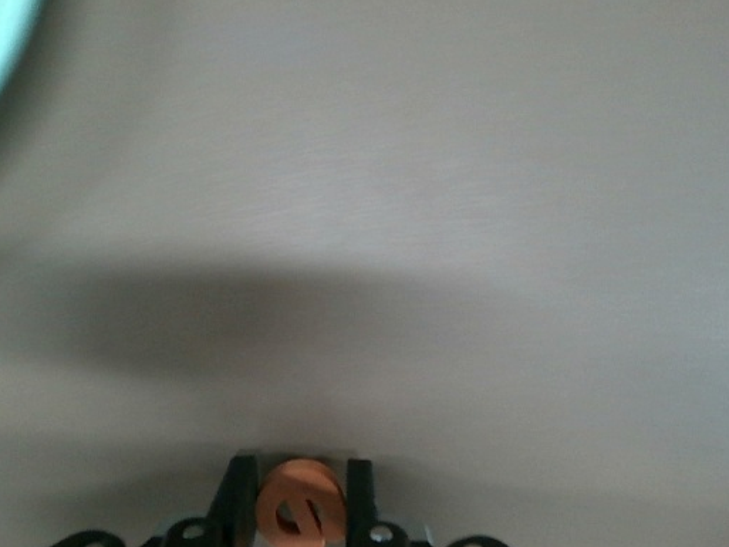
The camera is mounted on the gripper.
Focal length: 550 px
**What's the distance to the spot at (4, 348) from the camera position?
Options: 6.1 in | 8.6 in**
6.1 in

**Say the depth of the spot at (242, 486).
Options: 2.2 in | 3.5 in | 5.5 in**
5.5 in

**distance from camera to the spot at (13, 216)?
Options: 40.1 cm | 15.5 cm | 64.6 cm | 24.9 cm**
15.5 cm

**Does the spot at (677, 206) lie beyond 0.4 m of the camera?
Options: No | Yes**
No

